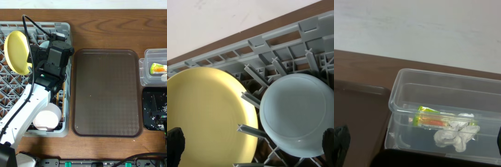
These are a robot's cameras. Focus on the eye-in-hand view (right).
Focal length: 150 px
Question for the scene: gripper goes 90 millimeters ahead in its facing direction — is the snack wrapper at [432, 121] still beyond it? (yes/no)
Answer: yes
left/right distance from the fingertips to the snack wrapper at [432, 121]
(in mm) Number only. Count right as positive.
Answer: 16
